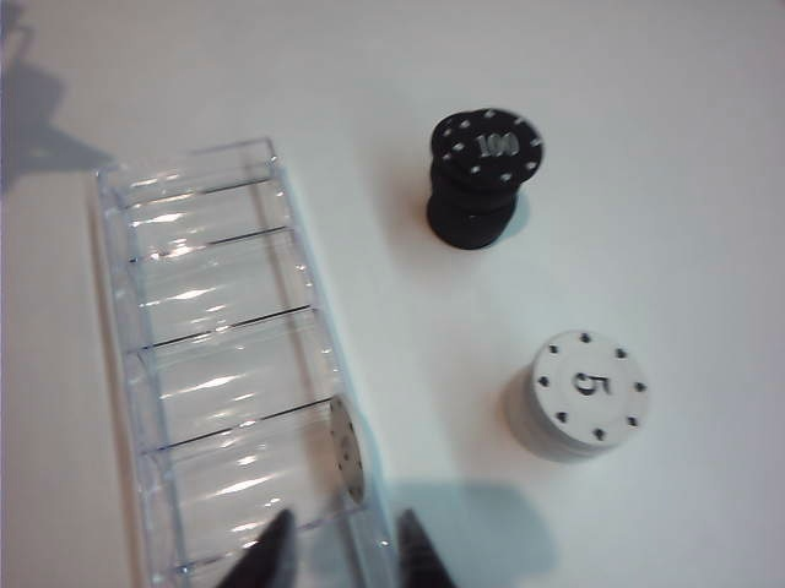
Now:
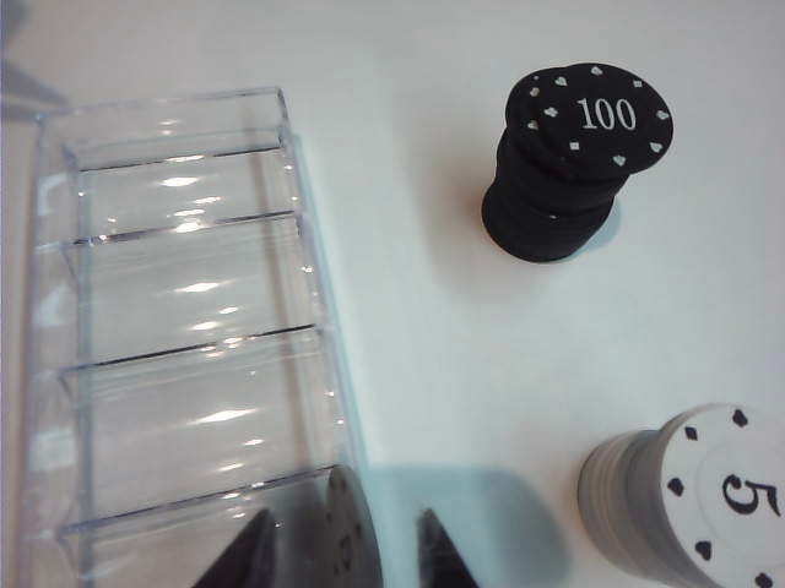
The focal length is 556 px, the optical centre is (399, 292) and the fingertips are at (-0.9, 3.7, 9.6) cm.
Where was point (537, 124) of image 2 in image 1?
[451, 155]
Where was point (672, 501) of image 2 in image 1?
[541, 390]
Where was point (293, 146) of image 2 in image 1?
[281, 177]
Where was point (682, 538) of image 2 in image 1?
[548, 411]
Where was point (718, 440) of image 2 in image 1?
[571, 352]
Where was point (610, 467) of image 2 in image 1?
[518, 381]
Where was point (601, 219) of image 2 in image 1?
[509, 214]
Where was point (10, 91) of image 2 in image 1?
[65, 152]
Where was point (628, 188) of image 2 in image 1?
[529, 186]
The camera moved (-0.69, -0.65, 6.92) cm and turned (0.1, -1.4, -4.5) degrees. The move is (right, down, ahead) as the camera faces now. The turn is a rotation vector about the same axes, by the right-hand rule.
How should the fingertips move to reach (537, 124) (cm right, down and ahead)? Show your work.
Same point in image 1: (451, 155)
Lens distortion: small
With the camera's turn undone = (451, 155) rotated by (-0.1, 1.4, 4.5) degrees = (475, 161)
Parallax in x = 475 - 537 = -62 px
Pixels from centre = 475 - 399 = 76 px
Depth = (focal length × move right - pixels from centre × move ahead) / parallax = (556 × (-0.69) - 76 × 6.92) / (-62) = (-383.64 - 525.92) / (-62) = -909.56 / (-62) = 14.7 cm
Right of the camera = (x - centre x) × depth / focal length = (537 - 399) × 14.7 / 556 = 3.6 cm
Down from the camera = (y - centre y) × depth / focal length = (124 - 292) × 14.7 / 556 = -4.4 cm
From the fingertips = (right, down, depth) - fingertips = (3.6, -4.4, 14.7) - (-0.9, 3.7, 9.6) = (4.5, -8.1, 5.1) cm
Is that point where the fingertips would close? no
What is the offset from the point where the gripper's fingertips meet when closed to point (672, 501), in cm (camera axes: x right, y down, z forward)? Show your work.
Same point in image 1: (541, 390)
Lens distortion: small
With the camera's turn undone = (541, 390) rotated by (-0.1, 1.4, 4.5) degrees = (547, 403)
Parallax in x = 547 - 672 = -125 px
Pixels from centre = 547 - 399 = 148 px
Depth = (focal length × move right - pixels from centre × move ahead) / parallax = (556 × (-0.69) - 148 × 6.92) / (-125) = (-383.64 - 1024.16) / (-125) = -1407.8 / (-125) = 11.3 cm
Right of the camera = (x - centre x) × depth / focal length = (672 - 399) × 11.3 / 556 = 5.5 cm
Down from the camera = (y - centre y) × depth / focal length = (501 - 292) × 11.3 / 556 = 4.2 cm
From the fingertips = (right, down, depth) - fingertips = (5.5, 4.2, 11.3) - (-0.9, 3.7, 9.6) = (6.4, 0.5, 1.7) cm
Is that point where the fingertips would close? no
